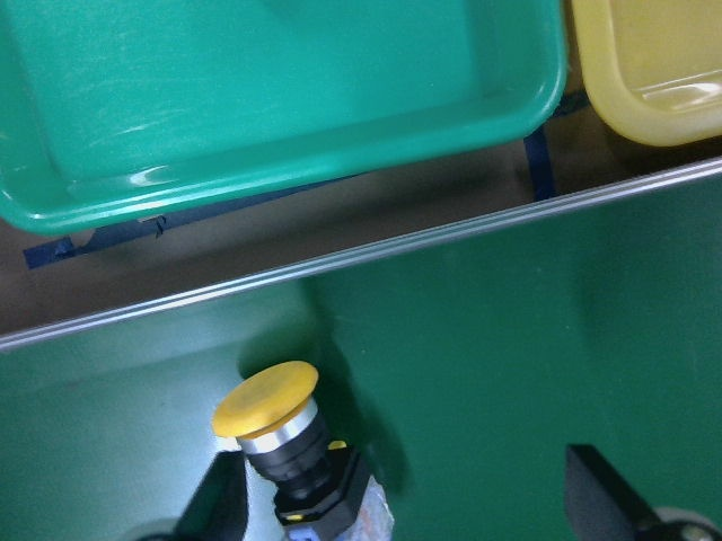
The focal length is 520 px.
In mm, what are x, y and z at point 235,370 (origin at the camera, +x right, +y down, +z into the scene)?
(-48, 37, 195)

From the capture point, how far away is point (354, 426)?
0.203m

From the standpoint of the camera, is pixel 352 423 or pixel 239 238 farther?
pixel 239 238

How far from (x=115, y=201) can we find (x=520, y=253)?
16.8 cm

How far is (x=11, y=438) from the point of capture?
0.199 metres

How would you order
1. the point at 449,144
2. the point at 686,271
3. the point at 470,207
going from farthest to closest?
1. the point at 470,207
2. the point at 449,144
3. the point at 686,271

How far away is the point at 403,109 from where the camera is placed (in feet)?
0.778

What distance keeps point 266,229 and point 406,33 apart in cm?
10.9

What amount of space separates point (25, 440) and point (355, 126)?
184 mm

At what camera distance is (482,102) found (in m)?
0.231

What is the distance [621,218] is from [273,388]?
13.8 centimetres

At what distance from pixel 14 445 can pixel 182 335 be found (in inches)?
3.20

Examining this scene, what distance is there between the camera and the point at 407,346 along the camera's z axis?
19.4 centimetres

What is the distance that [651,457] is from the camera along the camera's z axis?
20.3 cm

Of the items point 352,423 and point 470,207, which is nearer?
point 352,423

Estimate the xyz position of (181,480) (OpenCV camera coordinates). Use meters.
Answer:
(-0.071, 0.083, 0.206)

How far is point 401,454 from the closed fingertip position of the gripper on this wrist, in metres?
0.048

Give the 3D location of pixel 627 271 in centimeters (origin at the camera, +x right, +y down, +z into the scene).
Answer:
(9.4, 0.0, 18.6)

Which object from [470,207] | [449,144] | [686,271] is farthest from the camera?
[470,207]

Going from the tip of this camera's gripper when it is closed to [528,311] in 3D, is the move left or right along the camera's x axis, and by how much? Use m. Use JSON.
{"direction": "right", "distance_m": 0.048}

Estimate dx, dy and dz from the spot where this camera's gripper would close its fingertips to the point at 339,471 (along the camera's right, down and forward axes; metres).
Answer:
(-0.021, 0.019, 0.040)

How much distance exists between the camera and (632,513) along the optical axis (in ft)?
0.361

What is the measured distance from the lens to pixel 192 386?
196 millimetres

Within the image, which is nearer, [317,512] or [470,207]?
[317,512]

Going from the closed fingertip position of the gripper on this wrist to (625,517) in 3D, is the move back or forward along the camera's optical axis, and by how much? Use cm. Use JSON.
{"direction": "back", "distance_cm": 5.0}

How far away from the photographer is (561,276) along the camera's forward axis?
187 millimetres

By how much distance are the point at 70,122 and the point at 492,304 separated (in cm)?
20.2
